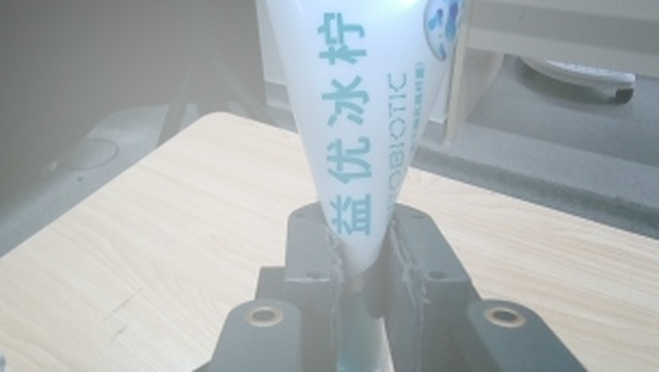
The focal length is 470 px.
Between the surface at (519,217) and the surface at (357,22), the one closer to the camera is the surface at (357,22).
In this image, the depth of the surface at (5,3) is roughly 124.2 centimeters.
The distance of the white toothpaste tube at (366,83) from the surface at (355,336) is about 5.1 centimeters.
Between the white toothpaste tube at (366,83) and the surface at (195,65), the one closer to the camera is the white toothpaste tube at (366,83).
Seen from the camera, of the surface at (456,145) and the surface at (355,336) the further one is the surface at (456,145).
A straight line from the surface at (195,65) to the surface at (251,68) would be 20.2 centimeters long.
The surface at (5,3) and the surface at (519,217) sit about 141.1 centimeters from each other.
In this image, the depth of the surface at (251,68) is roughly 162.7 centimeters.
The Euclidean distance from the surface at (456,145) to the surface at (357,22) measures 156.6 centimeters.
